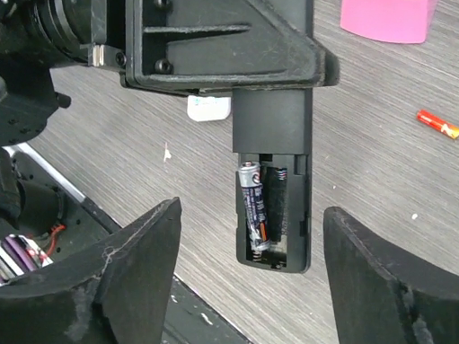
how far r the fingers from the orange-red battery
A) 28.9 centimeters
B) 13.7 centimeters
A)
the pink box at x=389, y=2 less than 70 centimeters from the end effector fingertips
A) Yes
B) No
A)
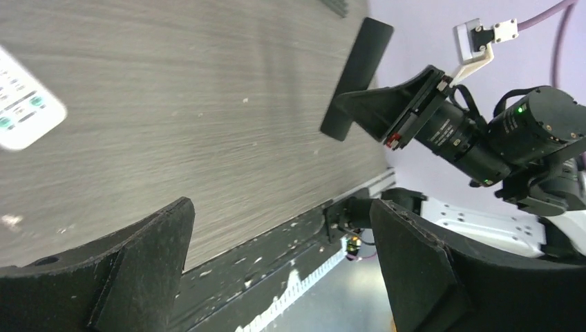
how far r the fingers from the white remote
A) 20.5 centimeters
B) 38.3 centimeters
A)
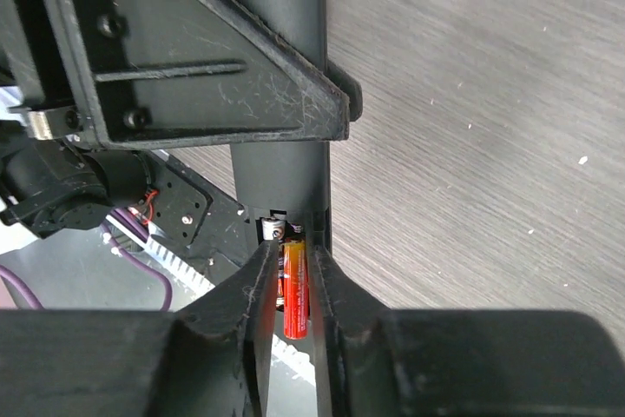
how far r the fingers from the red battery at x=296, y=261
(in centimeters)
0.8 centimeters
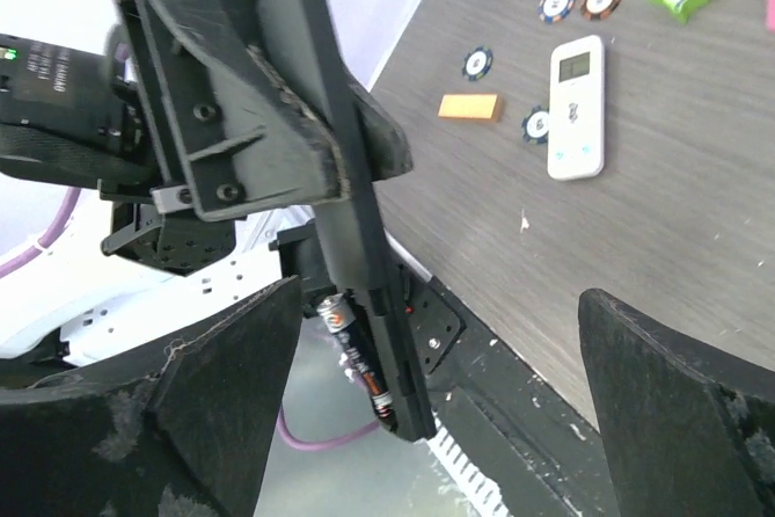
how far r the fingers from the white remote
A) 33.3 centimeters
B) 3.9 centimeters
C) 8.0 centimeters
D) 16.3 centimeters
A)
